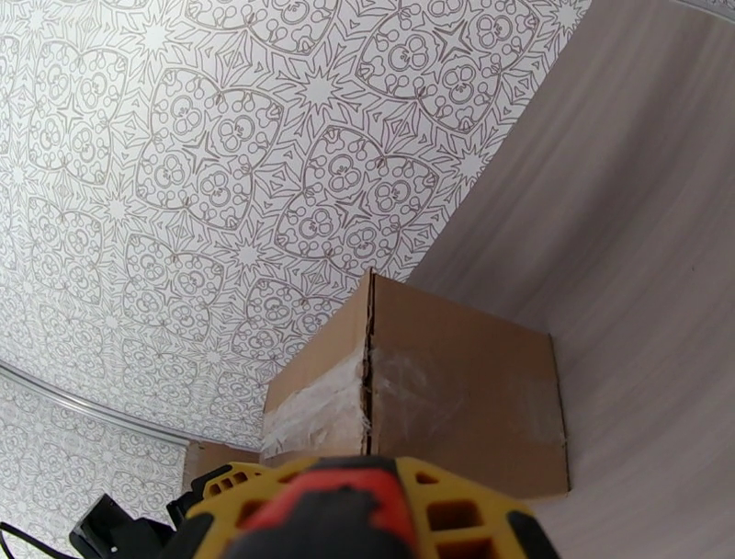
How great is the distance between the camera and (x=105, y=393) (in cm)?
71.8

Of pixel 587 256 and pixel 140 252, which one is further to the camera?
pixel 140 252

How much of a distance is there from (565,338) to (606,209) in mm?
108

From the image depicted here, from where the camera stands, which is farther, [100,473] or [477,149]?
[100,473]

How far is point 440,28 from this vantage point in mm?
344

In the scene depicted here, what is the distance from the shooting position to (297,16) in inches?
12.90

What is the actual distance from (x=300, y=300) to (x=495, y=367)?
0.394m

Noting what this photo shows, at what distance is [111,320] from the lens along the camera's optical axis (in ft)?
1.906

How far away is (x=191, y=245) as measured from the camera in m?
0.503

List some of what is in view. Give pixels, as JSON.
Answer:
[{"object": "clear tape", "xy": [316, 414]}]

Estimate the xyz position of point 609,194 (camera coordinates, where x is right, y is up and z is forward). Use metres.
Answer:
(0.197, 0.069, 0.251)

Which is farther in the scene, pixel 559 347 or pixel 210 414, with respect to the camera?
pixel 210 414

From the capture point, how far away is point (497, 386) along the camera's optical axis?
223mm

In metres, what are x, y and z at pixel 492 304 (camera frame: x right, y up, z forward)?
(0.126, -0.023, 0.357)

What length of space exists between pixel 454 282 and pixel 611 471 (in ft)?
0.921

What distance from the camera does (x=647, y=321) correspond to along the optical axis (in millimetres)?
198

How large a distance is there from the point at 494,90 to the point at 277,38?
0.256 meters

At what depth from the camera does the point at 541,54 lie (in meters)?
0.359
